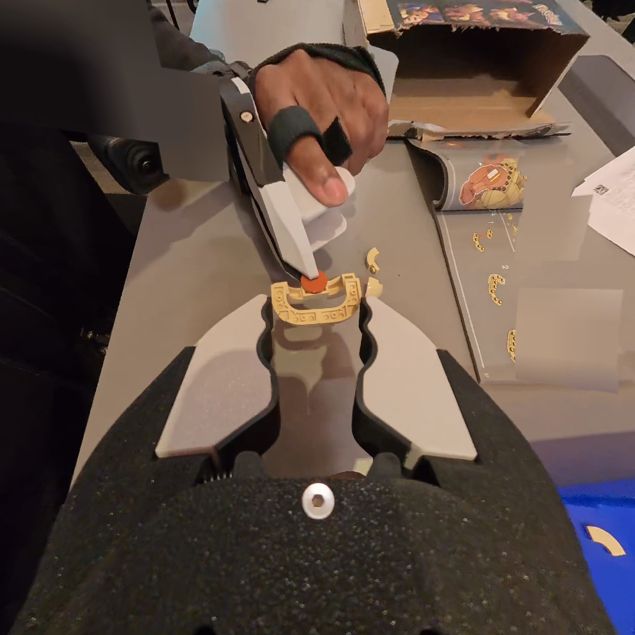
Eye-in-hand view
Query: Distance between the tan U-shaped studded plate at (x=314, y=316) and the grey table at (x=192, y=261) please
I need it in m. Number only.
Result: 0.178
Query: How far off is the grey table at (x=192, y=261) from whoever took this picture, in m? Number only.
Result: 0.259
Query: depth from camera for the surface at (x=28, y=551)
I need it in m. Number only.
Result: 0.188
Query: Guess how far the tan U-shaped studded plate at (x=314, y=316) is from the lens. I need it in m. Number only.
Result: 0.138
